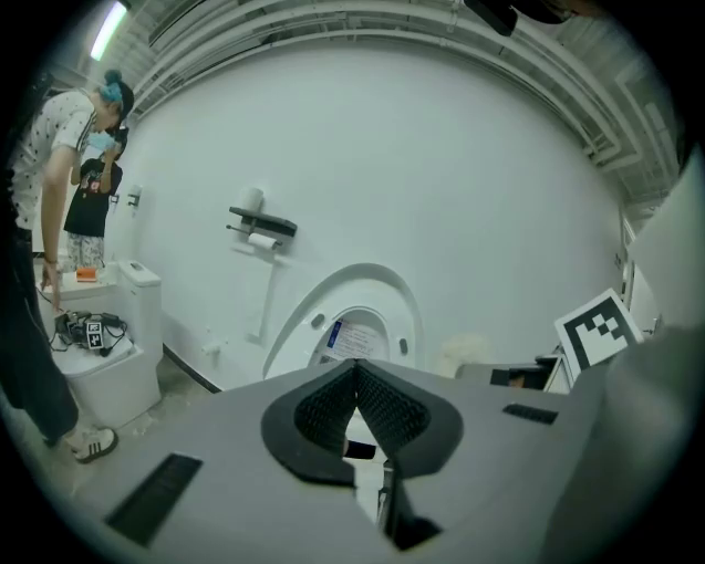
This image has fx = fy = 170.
I want to know how far the surface at [281, 386] is from the camera. Tell me briefly.
Answer:
7.4 centimeters, roughly.
farther from camera: the surface at [404, 186] or the surface at [216, 249]? Tell me briefly.
Answer:
The farther one is the surface at [216, 249].
what is distance of the surface at [384, 357] to the camera
Tell me briefly.
Answer:
45.1 centimeters, roughly.
Quick one: depth of the surface at [277, 236]? Tell me briefly.
Answer:
Close to 64.4 centimeters.
Let me know the depth of the surface at [420, 247]. Tell me briefly.
Answer:
Close to 59.1 centimeters.
What depth would a depth sensor at the camera report for the surface at [400, 192]? Tell me briefly.
Answer:
Estimated at 58.7 centimeters.
